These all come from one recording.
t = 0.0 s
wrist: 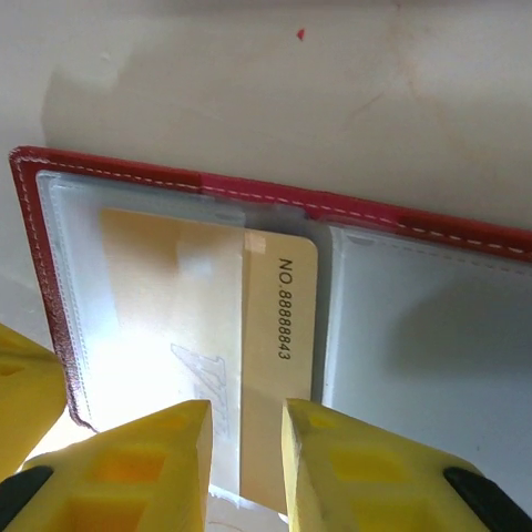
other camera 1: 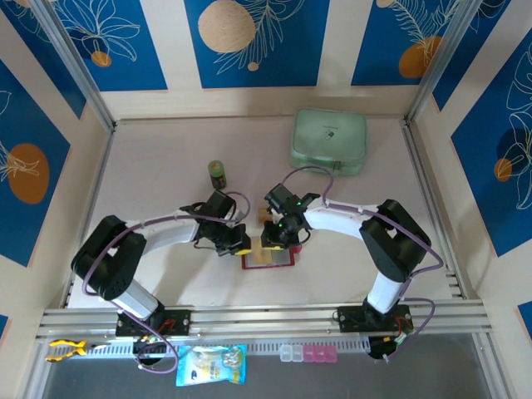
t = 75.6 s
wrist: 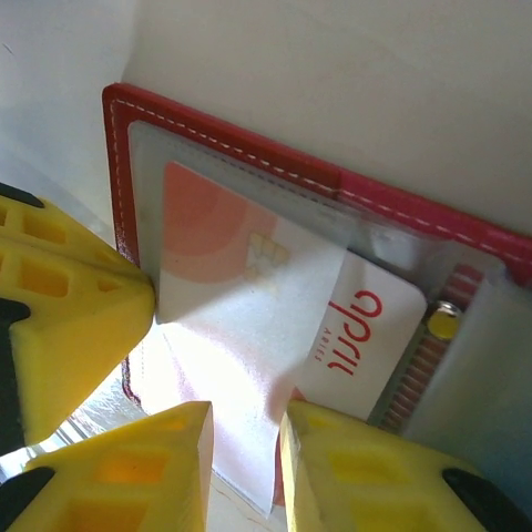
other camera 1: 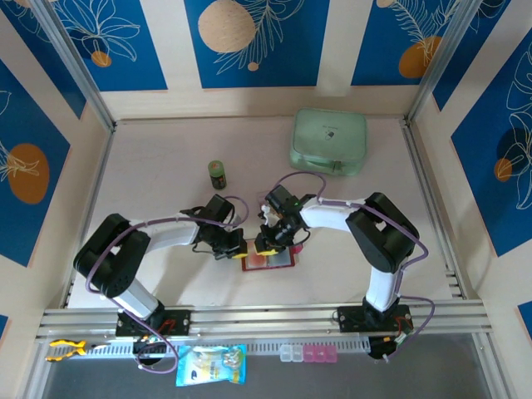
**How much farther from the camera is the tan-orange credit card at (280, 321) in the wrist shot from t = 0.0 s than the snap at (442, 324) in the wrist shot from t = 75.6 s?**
0.033 m

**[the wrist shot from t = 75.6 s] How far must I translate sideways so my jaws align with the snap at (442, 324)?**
Right by 0.028 m

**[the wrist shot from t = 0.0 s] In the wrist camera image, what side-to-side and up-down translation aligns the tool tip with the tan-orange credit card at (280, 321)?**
Right by 0.007 m, up by 0.018 m

